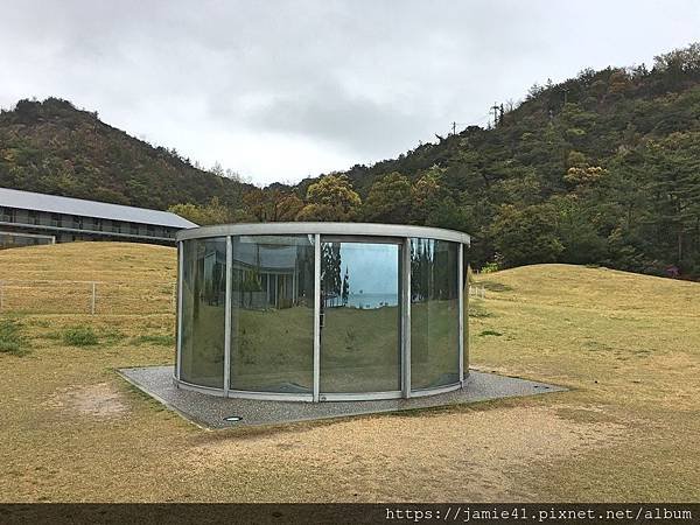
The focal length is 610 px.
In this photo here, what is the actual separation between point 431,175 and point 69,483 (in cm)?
5878

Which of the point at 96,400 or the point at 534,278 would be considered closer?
the point at 96,400

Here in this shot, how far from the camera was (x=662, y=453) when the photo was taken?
4.93 m

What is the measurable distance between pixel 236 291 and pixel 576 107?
250 feet

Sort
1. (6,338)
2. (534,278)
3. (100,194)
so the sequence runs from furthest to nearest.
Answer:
(100,194), (534,278), (6,338)

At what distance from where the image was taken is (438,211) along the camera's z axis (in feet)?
158

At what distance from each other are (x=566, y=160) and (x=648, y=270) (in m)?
19.9

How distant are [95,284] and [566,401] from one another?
1550 centimetres

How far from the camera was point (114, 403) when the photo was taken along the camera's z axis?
683 centimetres

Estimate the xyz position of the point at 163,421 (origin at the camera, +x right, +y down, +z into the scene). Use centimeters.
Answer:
(-180, 154, 586)

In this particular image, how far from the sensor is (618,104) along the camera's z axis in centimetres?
7250

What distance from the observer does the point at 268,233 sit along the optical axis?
22.9 ft

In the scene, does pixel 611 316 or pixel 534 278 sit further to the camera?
pixel 534 278

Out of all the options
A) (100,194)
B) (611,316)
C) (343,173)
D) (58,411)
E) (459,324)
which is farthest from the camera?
(343,173)

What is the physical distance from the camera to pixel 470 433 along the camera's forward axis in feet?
18.1

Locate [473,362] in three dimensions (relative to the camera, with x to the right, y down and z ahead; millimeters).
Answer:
(2234, 1811, 11000)

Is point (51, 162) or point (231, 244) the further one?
point (51, 162)

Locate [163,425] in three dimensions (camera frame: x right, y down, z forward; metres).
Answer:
(-1.75, 1.53, 5.71)

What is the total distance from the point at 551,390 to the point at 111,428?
5.39 metres

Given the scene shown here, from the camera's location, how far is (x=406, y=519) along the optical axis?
11.2 feet

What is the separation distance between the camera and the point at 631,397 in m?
7.68

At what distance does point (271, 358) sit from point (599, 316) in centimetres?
1835

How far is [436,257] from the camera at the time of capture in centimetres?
754
